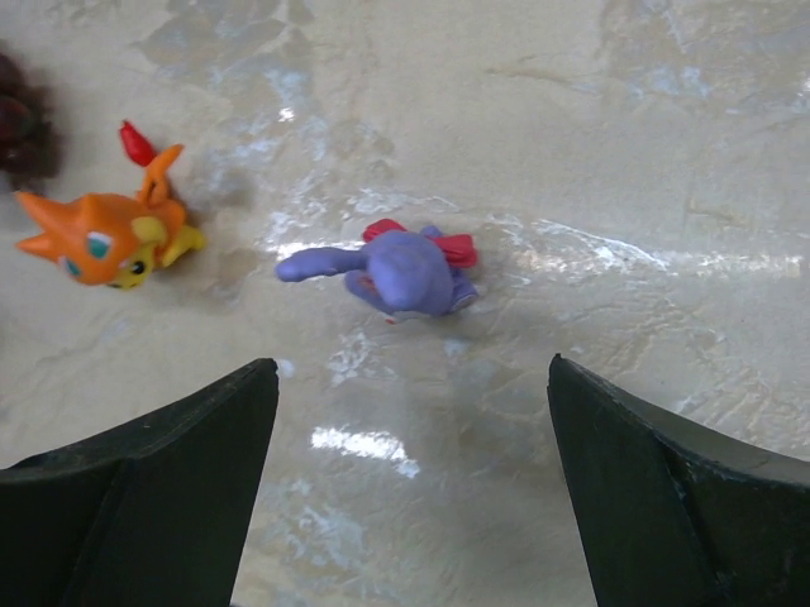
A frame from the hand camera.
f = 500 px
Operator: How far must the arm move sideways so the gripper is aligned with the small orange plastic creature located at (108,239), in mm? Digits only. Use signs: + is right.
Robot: -114
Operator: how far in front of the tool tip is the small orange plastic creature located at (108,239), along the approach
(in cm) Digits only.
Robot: 5.7
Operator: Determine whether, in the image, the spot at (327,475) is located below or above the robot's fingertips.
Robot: below
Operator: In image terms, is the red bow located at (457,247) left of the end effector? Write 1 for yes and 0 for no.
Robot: 0
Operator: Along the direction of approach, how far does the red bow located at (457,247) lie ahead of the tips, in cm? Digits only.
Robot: 4.8
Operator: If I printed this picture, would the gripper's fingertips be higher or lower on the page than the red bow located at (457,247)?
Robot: lower
